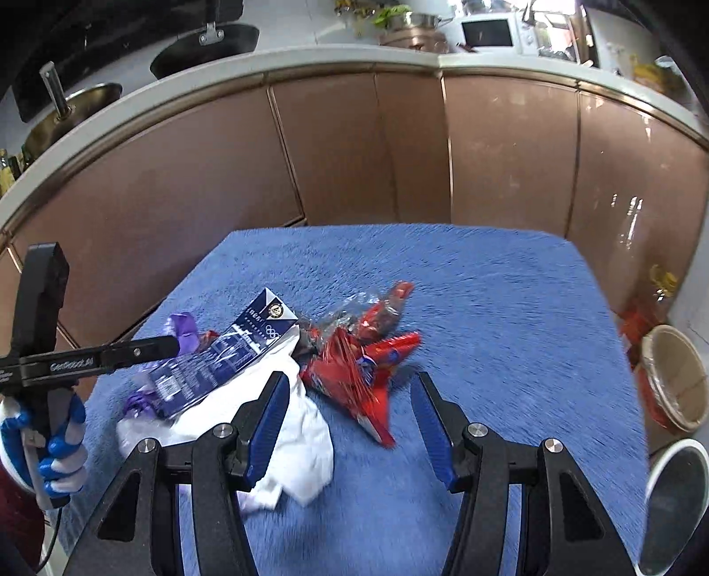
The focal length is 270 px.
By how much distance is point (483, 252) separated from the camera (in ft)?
0.929

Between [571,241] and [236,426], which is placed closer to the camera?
[236,426]

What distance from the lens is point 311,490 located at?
131 mm

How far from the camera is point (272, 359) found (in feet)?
0.642

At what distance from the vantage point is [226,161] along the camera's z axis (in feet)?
1.323

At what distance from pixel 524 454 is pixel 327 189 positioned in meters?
0.610

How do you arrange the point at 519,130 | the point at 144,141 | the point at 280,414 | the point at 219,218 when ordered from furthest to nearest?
the point at 519,130
the point at 219,218
the point at 144,141
the point at 280,414

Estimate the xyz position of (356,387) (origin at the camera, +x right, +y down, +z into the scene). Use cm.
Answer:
(0.4, 4.3, 14.3)

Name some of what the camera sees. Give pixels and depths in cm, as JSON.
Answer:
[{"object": "brown cabinet fronts", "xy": [355, 146], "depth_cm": 56.4}, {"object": "blue-towelled desk", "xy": [488, 310], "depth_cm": 22.1}]

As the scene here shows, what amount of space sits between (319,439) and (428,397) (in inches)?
3.59

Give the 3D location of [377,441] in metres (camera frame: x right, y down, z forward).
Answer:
(0.018, 0.086, 0.161)

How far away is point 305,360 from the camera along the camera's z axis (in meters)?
0.215

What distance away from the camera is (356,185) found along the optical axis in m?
0.622

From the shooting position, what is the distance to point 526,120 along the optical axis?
19.77 inches

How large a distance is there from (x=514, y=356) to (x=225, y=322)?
0.286 metres

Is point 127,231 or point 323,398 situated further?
point 127,231

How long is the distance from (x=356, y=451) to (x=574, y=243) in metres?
0.862

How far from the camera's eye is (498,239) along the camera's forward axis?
29.6 cm
